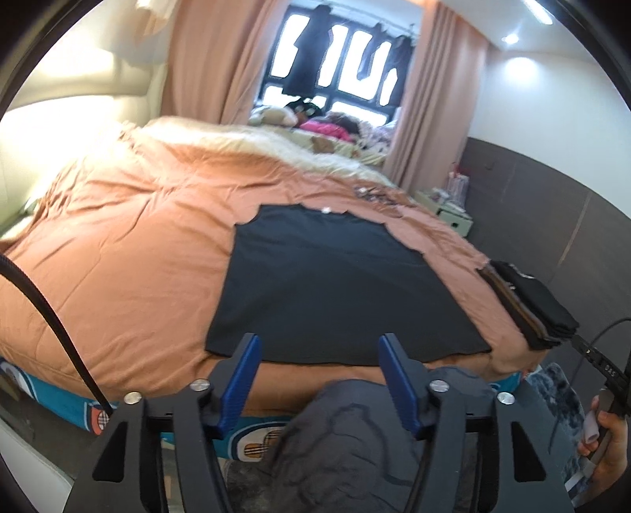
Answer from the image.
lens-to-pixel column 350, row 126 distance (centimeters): 171.8
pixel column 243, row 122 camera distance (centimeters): 138.6
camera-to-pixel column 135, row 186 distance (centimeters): 56.7
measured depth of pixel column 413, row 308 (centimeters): 42.4
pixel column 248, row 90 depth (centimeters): 124.3
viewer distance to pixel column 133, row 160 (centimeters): 61.6
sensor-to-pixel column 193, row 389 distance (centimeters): 7.0
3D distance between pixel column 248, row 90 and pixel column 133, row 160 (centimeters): 105.1
